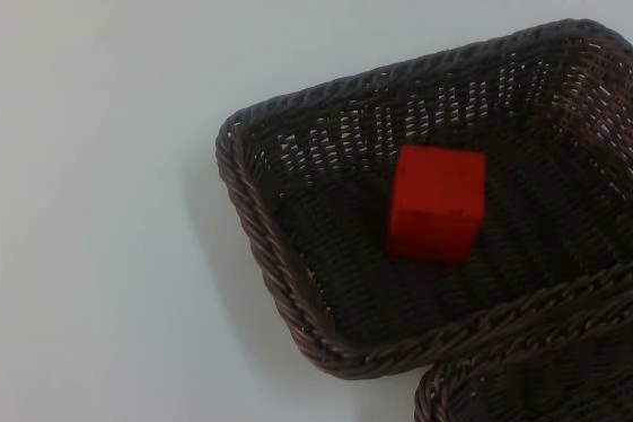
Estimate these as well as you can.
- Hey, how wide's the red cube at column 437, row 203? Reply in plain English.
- 51mm
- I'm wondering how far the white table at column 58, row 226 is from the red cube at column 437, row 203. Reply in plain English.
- It's about 248mm.
